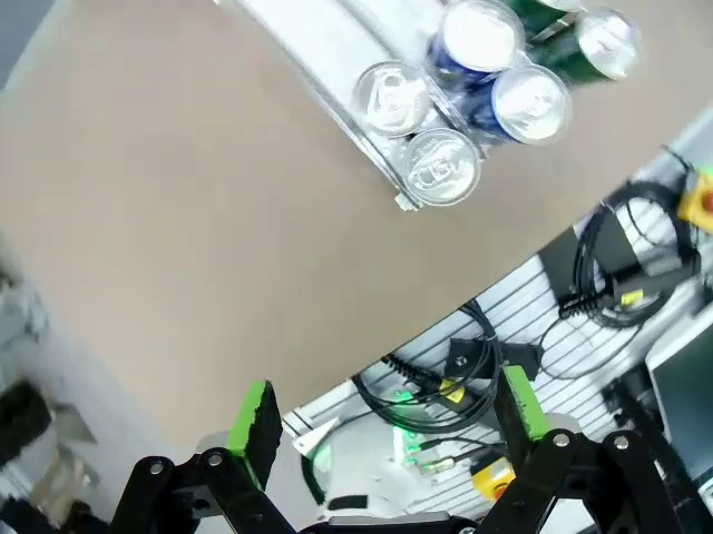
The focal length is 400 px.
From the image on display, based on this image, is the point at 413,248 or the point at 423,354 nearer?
the point at 413,248

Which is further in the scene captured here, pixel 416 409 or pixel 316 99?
pixel 416 409

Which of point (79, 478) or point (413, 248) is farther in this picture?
point (79, 478)

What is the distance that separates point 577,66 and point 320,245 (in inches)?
11.41

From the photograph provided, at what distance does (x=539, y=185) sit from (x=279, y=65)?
0.28 meters

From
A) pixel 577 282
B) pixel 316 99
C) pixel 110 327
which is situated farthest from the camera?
pixel 577 282

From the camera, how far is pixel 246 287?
1.431 ft

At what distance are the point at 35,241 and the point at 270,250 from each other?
0.38 metres

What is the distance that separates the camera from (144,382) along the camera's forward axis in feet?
1.66

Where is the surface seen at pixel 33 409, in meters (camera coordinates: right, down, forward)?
(-1.754, 0.752, 1.609)

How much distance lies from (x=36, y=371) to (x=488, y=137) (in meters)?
2.41

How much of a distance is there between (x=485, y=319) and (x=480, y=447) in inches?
9.12

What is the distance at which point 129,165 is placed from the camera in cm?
40.2

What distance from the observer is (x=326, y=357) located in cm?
45.5

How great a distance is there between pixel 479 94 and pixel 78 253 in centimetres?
50.4

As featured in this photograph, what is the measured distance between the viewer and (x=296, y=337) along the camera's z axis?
450 mm

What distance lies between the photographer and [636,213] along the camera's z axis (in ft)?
1.63

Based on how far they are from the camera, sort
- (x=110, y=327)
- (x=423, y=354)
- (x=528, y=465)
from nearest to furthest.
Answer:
1. (x=528, y=465)
2. (x=110, y=327)
3. (x=423, y=354)

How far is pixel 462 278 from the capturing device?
0.41m

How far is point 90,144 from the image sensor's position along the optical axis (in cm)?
39.7

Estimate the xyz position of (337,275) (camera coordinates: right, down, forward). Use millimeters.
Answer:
(-19, 3, 420)

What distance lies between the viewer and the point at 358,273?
41.7cm

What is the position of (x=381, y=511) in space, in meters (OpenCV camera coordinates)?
(0.034, 0.316, 0.470)
